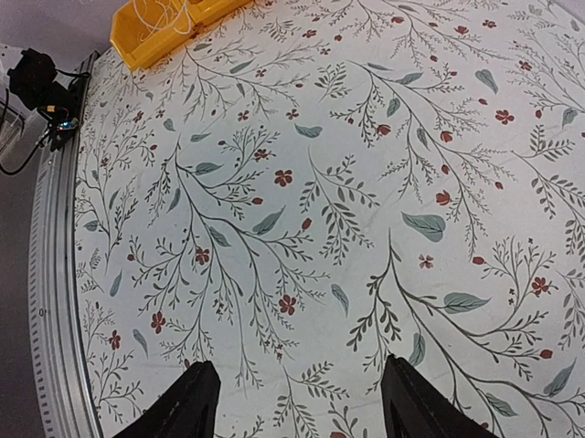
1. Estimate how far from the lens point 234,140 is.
~29.6 cm.
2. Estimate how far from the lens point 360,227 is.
~22.3 cm.
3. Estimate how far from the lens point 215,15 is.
~39.6 cm.
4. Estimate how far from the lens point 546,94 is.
~20.7 cm.
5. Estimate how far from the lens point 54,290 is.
~31.2 cm.
